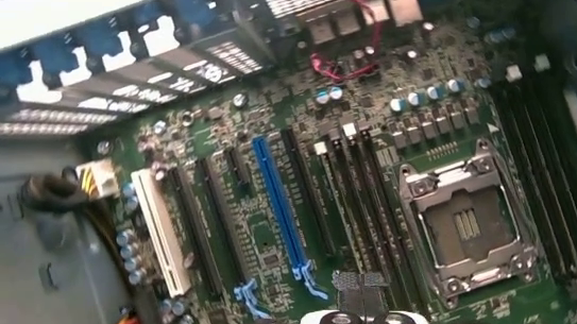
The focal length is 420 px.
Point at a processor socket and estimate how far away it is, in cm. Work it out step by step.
Location: (463, 216)
Edge pixels: (447, 166), (487, 283)
Size in the image = √((487 − 447)² + (283 − 166)²) = 124 px
Physical size ≈ 8.4 cm
Depth = focal length × physical size ÷ size in the image = 420 × 8.4 ÷ 124 = 28.5 cm
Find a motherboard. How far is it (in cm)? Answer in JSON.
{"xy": [428, 178], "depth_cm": 28.3}
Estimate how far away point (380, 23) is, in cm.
26.8
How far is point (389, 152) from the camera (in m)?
0.288
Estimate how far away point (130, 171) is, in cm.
29.0
